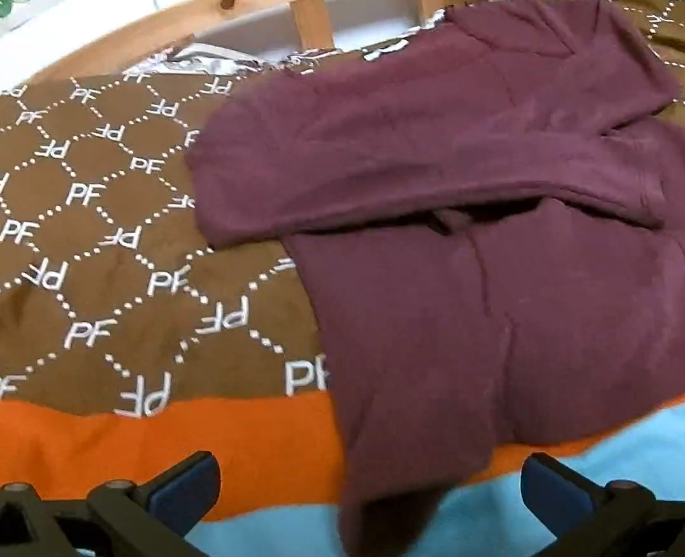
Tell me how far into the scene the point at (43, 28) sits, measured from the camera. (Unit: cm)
The camera sees the point at (43, 28) at a depth of 55.8 centimeters.
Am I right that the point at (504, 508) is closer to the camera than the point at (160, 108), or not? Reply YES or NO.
YES
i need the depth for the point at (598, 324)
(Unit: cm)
The camera's distance to the point at (598, 324) comes out to 19.5 centimeters.
